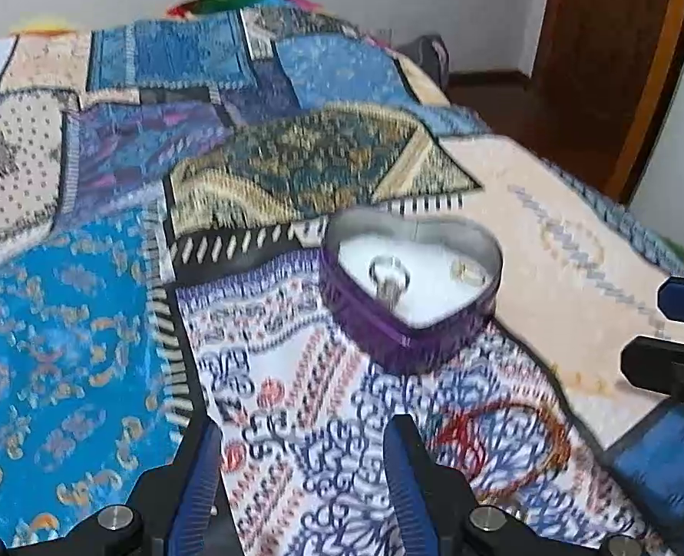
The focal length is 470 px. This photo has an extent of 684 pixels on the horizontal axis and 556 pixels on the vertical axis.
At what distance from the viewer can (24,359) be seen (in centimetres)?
22.9

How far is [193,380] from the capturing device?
8.70 inches

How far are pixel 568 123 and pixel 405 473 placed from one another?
2230mm

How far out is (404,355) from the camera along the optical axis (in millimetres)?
217

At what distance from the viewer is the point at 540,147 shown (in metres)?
1.745

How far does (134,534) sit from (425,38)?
70.90 inches

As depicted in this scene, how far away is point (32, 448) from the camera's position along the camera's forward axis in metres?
0.177

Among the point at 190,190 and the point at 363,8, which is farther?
the point at 363,8

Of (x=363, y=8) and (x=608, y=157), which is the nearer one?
(x=363, y=8)

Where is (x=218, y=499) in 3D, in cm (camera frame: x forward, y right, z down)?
(18.4, -5.3, 9.6)

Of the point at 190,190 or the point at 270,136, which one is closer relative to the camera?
the point at 190,190

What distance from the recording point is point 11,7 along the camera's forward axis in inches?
37.27

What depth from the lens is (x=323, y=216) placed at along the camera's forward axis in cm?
32.0

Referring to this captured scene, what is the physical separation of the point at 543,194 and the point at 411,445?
1.043ft

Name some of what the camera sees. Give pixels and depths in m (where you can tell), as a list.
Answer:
- smaller gold-toned ring [468,271]
- bed [34,306]: 0.253 m
- purple heart-shaped tin [410,292]: 0.237 m

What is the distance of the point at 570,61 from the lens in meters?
1.792

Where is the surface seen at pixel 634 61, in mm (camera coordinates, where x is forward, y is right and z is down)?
(1475, 1177, -873)

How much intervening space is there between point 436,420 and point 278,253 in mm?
139
